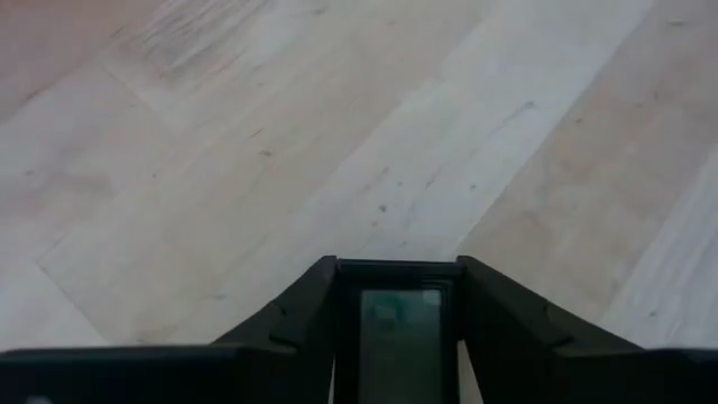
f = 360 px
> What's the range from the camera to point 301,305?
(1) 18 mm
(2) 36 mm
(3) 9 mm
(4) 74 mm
4
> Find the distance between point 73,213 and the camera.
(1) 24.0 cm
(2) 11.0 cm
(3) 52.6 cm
2
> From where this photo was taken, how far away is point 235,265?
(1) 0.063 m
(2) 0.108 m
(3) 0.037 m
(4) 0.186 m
2
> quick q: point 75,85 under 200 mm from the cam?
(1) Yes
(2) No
1
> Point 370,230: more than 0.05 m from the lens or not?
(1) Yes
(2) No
1
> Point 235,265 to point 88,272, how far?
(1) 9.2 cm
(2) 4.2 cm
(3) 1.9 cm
2
